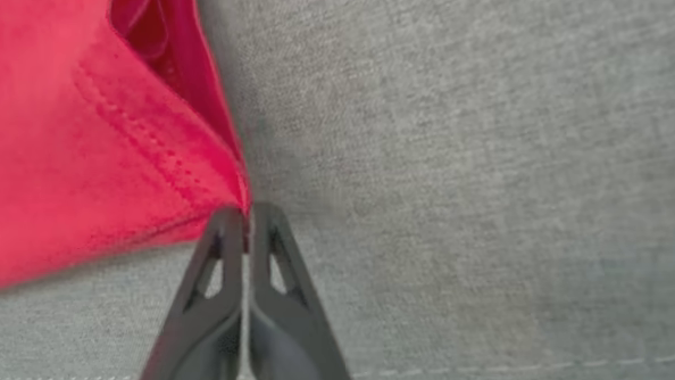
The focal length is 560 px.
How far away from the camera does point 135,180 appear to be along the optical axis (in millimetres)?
135

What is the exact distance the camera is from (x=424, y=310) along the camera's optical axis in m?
0.118

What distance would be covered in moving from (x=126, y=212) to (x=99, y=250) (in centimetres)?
1.8

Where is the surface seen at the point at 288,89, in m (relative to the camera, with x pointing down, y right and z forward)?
(-0.023, -0.011, 0.125)

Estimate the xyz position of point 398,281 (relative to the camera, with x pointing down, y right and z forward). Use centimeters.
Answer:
(1.9, 1.2, 11.9)

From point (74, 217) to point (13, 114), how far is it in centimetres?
3.6

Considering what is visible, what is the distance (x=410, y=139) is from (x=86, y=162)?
0.083 metres

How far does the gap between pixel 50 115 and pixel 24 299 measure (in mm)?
72

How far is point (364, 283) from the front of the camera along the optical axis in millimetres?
122

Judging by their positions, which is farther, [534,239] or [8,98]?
[8,98]

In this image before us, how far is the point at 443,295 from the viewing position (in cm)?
11.6

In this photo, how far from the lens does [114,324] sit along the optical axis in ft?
0.514

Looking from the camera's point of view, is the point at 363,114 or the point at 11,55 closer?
the point at 363,114

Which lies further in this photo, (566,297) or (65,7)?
(65,7)

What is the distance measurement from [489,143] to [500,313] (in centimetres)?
3.2

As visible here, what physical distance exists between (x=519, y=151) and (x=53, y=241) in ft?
0.398

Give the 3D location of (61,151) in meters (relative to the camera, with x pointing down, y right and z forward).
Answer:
(-0.010, -0.074, 0.141)

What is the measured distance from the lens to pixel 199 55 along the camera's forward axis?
5.01 inches

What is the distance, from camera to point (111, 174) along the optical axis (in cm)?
13.8

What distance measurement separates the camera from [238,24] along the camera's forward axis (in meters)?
0.130

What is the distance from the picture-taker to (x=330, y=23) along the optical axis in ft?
0.392
